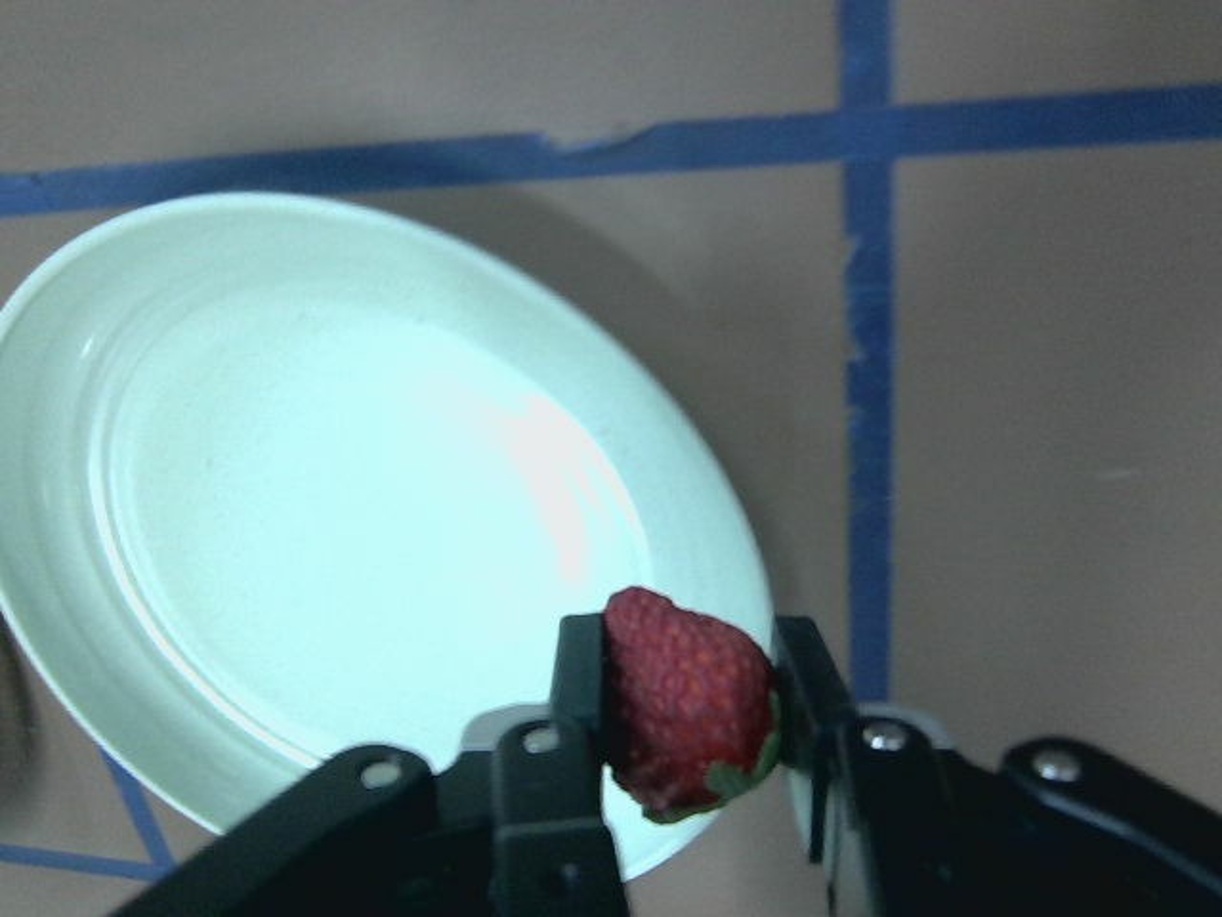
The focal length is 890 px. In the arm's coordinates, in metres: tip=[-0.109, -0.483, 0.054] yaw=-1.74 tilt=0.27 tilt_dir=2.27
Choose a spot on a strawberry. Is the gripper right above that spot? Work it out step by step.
Strawberry: pixel (690, 711)
Spot straight below the gripper: (690, 672)
Offset right in the picture ≈ 0.003 m
Offset up in the picture ≈ 0.011 m (measured in the arm's xy plane; from this camera angle, the point appears below the landing spot)
Picture right, in the arm's axes = (cos(yaw), sin(yaw)) = (cos(-1.74), sin(-1.74)) = (-0.168, -0.986)
Picture up, in the arm's axes = (-sin(yaw), cos(yaw)) = (0.986, -0.168)
Move = offset right × picture right + offset up × picture up = 0.003 × (-0.168, -0.986) + 0.011 × (0.986, -0.168) = (0.010, -0.005) m
Goal = tip + move = (-0.109, -0.483) + (0.010, -0.005) = (-0.099, -0.488) m
Distance to move = √(0.010² + (-0.005)²) = 0.011 m
Lined up (within 0.02 m)? 0.011 < 0.02, so yes
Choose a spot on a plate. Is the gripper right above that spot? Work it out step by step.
Plate: pixel (325, 463)
Spot straight below the gripper: (690, 672)
Offset right in the picture ≈ -0.097 m
Offset up in the picture ≈ 0.011 m
Picture right, in the arm's axes = (cos(yaw), sin(yaw)) = (cos(-1.74), sin(-1.74)) = (-0.168, -0.986)
Picture up, in the arm's axes = (-sin(yaw), cos(yaw)) = (0.986, -0.168)
Move = offset right × picture right + offset up × picture up = -0.097 × (-0.168, -0.986) + 0.011 × (0.986, -0.168) = (0.027, 0.094) m
Goal = tip + move = (-0.109, -0.483) + (0.027, 0.094) = (-0.082, -0.389) m
Distance to move = √(0.027² + 0.094²) = 0.098 m
Lined up (within 0.02 m)? 0.098 ≥ 0.02, so no
